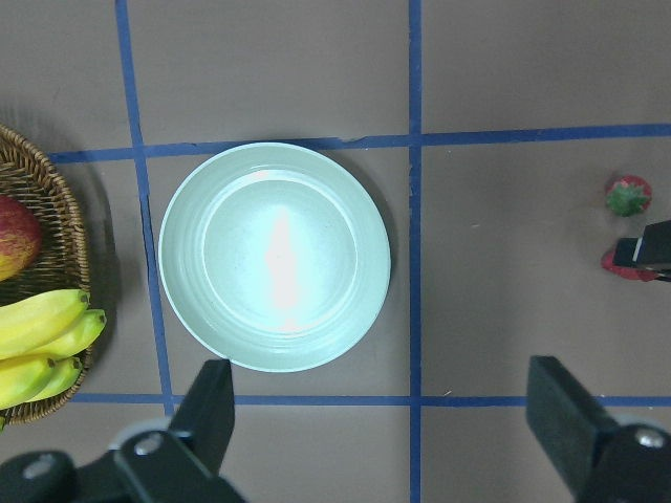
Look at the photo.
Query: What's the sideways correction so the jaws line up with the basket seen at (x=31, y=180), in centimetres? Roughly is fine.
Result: left by 29
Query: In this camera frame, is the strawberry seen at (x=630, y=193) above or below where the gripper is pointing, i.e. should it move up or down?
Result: up
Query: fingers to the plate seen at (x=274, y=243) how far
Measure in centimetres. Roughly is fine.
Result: 28
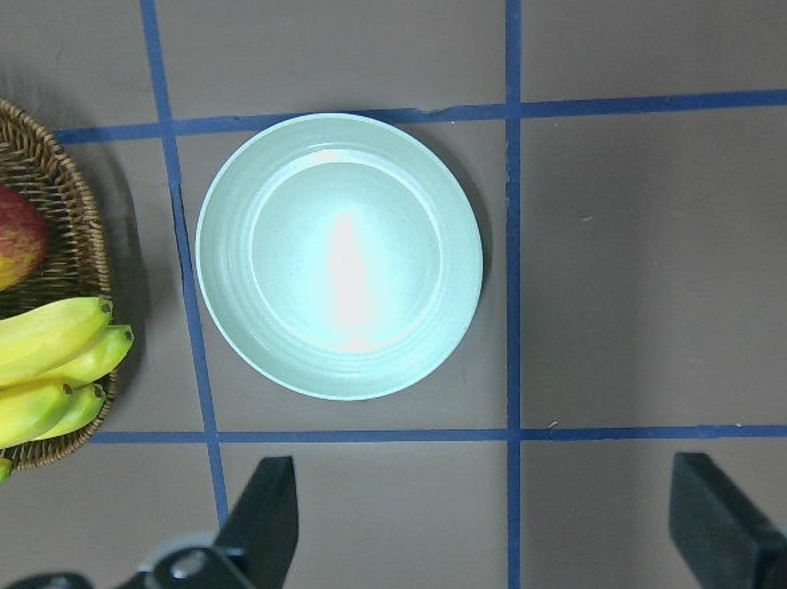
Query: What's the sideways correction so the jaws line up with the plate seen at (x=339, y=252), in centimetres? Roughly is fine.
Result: left by 9
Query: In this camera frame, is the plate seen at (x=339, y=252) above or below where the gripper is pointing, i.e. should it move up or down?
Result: up
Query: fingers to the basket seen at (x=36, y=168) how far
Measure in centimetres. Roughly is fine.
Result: 43
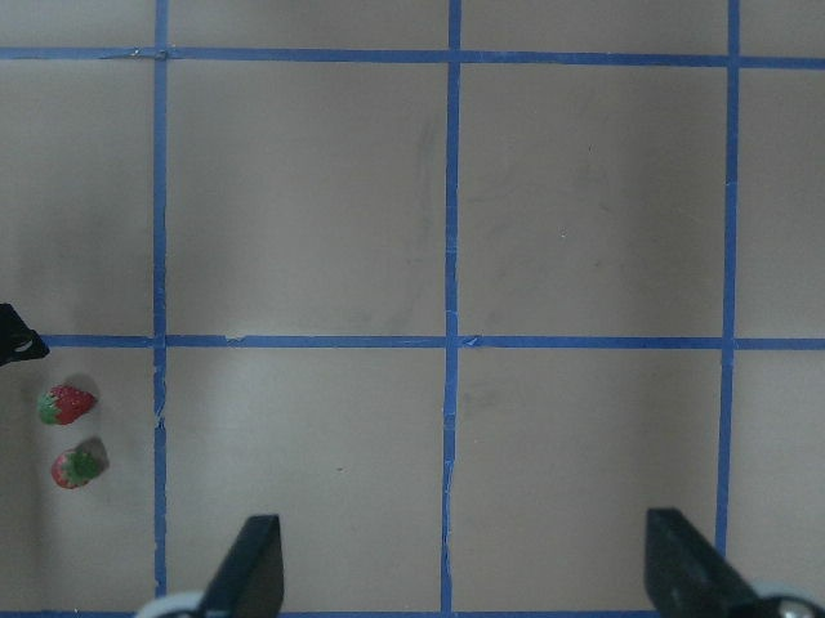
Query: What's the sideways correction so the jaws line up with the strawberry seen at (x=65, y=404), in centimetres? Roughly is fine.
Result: left by 29
